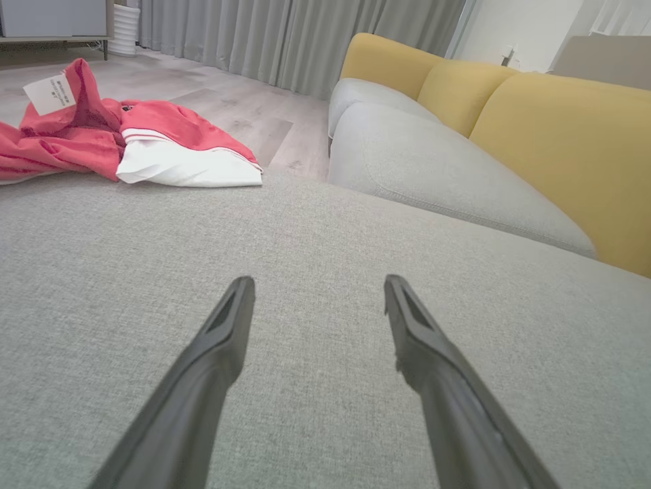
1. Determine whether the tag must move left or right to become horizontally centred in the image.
right
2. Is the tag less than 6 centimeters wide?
Yes
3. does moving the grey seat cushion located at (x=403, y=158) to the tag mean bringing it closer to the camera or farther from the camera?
closer
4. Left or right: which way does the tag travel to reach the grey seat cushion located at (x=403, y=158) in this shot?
right
